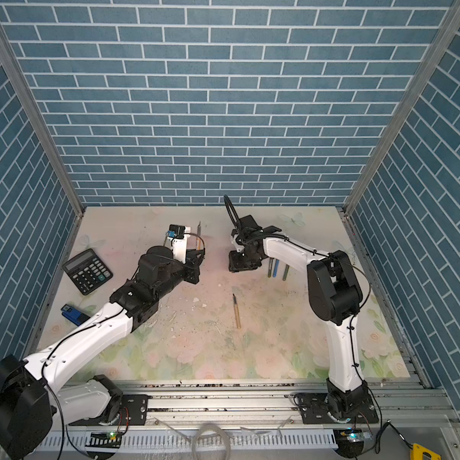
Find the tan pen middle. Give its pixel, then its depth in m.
(235, 304), 0.950 m
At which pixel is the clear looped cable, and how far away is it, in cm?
(217, 427), 74.0 cm
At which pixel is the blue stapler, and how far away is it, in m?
(68, 312), 0.900 m
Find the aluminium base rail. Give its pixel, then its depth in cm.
(212, 416), 74.6 cm
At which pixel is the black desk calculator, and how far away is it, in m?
(86, 270), 1.007 m
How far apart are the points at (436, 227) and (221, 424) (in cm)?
80.9
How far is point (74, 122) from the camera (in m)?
0.966
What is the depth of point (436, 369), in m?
0.818
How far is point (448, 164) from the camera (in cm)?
76.9
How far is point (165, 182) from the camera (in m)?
1.165
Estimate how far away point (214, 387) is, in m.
0.821
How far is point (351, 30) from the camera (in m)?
0.763
